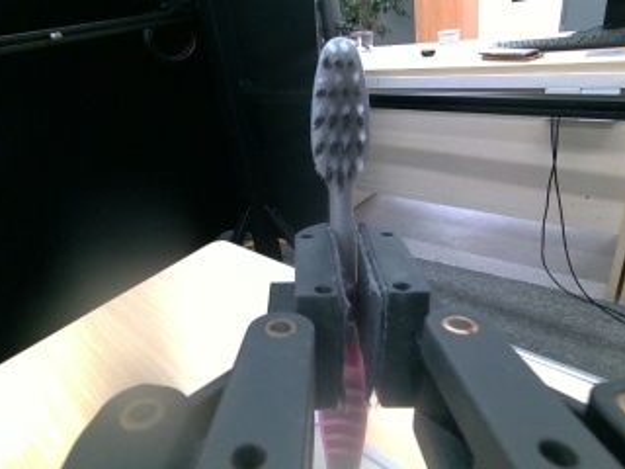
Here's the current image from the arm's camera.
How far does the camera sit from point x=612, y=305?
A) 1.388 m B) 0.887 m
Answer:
A
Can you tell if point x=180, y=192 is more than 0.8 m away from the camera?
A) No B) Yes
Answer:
B
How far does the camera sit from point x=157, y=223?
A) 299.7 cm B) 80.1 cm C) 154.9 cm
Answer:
C
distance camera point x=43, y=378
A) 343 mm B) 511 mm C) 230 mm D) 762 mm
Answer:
B
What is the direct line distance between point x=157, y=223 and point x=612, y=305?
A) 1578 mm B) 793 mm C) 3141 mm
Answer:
A
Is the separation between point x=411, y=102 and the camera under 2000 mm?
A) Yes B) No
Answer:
A
